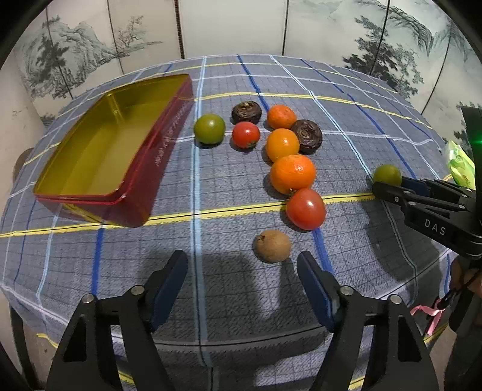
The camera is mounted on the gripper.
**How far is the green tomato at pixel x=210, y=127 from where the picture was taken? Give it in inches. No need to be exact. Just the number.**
7

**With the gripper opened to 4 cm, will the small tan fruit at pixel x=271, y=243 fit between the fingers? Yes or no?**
Yes.

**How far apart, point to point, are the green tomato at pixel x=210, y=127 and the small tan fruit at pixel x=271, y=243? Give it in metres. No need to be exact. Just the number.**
0.13

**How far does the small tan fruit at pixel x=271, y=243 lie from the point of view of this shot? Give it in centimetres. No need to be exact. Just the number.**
12

